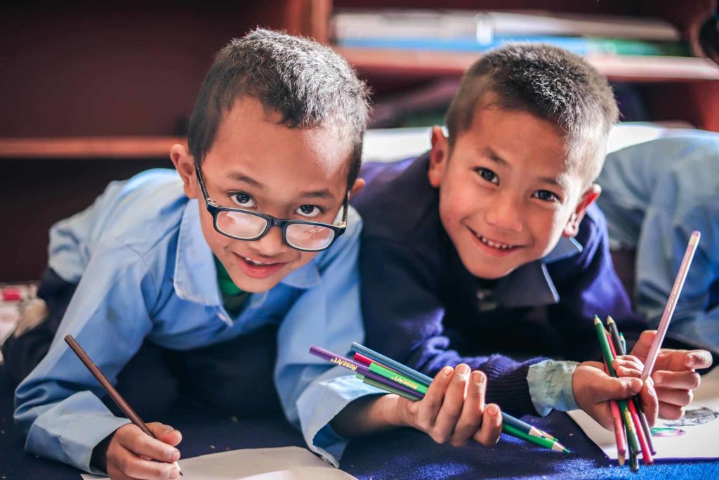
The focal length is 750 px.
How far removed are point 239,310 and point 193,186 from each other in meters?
0.20

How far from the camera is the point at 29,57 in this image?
1.80 meters

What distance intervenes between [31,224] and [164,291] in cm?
106

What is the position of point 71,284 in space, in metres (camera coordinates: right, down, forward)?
(-0.41, 0.06, 1.06)

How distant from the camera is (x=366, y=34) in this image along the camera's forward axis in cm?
173

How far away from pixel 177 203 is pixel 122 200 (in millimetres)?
131

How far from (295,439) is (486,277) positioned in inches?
13.6

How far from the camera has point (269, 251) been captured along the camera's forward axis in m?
0.85

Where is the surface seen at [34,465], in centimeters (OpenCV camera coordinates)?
(-36, 25, 83)

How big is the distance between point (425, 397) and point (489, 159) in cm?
36

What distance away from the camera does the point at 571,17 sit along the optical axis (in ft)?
6.50

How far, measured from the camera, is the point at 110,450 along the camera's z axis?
79 cm

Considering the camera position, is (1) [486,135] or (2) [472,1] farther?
(2) [472,1]

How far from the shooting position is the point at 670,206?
4.26 ft

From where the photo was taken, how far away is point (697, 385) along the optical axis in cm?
83

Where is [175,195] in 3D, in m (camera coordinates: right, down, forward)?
(-0.26, -0.06, 1.04)

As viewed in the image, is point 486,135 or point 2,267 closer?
point 486,135

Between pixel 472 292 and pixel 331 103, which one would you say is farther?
pixel 472 292

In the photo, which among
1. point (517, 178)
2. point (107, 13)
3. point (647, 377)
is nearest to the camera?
point (647, 377)

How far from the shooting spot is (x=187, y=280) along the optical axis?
0.96 metres

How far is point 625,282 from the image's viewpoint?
134 cm

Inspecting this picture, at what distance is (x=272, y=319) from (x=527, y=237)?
0.37 meters

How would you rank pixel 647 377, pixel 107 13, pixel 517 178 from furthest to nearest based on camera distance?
pixel 107 13 → pixel 517 178 → pixel 647 377
